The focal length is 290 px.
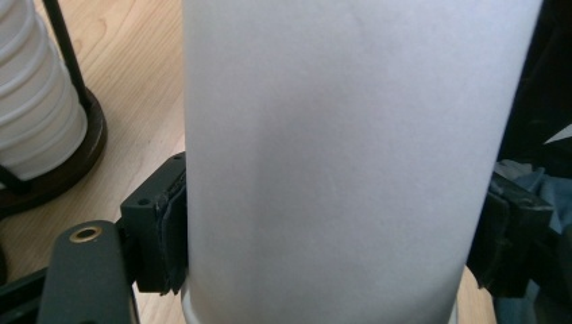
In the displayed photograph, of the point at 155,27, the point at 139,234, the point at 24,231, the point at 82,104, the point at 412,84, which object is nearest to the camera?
the point at 412,84

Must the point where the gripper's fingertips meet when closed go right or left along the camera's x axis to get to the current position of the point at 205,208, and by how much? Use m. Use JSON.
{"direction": "left", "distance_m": 0.026}

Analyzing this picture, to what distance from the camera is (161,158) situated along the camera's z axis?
199 millimetres

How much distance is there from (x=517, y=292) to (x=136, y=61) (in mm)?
273

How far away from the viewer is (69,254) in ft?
0.181

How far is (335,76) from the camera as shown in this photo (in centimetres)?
4.3

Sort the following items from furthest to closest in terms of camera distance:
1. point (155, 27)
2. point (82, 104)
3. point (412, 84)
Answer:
point (155, 27) > point (82, 104) > point (412, 84)

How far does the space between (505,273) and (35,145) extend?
0.199m

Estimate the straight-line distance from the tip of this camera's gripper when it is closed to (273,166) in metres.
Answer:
0.064

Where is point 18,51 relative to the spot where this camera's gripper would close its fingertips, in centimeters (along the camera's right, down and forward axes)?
(-12.2, -4.8, 1.0)

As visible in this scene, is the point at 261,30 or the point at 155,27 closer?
the point at 261,30

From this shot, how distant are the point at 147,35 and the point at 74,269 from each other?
0.261 m

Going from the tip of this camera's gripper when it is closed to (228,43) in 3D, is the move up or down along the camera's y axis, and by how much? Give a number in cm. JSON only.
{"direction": "up", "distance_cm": 2.0}

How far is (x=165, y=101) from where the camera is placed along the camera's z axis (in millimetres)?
226

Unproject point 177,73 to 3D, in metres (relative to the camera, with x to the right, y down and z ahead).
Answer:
(-0.091, -0.074, 0.244)

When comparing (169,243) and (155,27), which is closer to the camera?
(169,243)

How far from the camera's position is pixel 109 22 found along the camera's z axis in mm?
258

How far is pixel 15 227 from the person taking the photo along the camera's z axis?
0.157 metres

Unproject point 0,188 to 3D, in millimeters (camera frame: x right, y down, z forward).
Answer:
(-149, 14, 152)

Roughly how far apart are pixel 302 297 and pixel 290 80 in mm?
40

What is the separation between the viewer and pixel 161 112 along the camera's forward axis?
0.220m

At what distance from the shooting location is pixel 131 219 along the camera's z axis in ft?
0.212

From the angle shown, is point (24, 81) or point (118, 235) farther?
point (24, 81)

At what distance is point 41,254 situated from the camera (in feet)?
0.502

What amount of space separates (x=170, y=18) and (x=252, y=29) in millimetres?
287

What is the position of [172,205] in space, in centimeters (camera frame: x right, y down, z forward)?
(-2.7, 1.0, 6.9)
